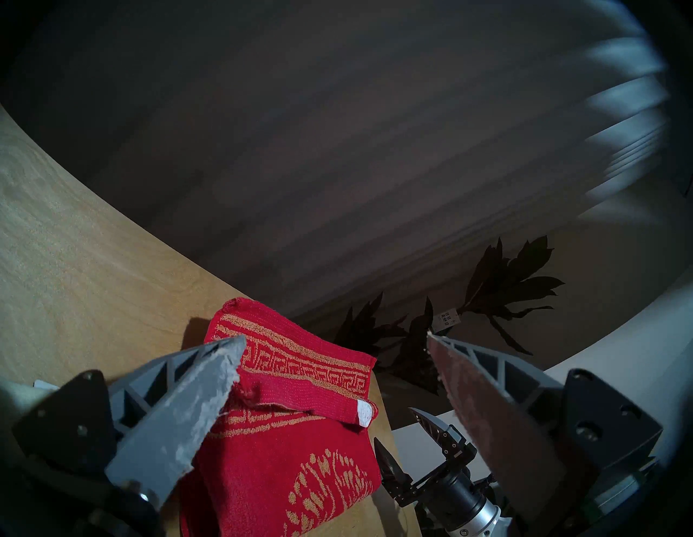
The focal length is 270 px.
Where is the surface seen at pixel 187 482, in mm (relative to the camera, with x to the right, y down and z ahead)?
(-96, 134, 135)

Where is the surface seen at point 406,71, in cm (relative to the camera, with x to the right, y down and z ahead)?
(16.3, -49.5, 61.2)

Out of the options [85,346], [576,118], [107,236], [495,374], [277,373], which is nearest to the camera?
[495,374]

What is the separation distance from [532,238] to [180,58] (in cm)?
167.2

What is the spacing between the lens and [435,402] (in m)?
1.11

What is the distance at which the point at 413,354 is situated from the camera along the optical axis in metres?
1.18

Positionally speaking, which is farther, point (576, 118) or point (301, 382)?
point (576, 118)

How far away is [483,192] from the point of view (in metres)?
0.99

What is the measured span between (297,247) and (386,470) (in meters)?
0.77

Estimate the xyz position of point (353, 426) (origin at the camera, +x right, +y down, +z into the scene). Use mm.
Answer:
(17, 234, 370)

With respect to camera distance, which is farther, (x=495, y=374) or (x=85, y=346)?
(x=85, y=346)

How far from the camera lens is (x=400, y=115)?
0.70 meters

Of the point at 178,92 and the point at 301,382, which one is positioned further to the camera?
the point at 178,92

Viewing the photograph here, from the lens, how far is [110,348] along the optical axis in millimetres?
138

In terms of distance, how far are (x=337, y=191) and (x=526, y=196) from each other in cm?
86.1

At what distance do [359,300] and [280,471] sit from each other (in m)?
1.17

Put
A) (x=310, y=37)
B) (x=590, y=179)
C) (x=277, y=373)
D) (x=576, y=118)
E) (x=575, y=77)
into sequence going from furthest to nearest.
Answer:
(x=590, y=179)
(x=576, y=118)
(x=575, y=77)
(x=310, y=37)
(x=277, y=373)

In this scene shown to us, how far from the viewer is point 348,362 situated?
38.2 cm

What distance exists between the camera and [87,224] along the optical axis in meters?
0.15

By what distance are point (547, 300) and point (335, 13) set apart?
4.729 ft

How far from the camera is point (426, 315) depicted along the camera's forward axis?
1105 mm

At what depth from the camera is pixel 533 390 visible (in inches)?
2.56
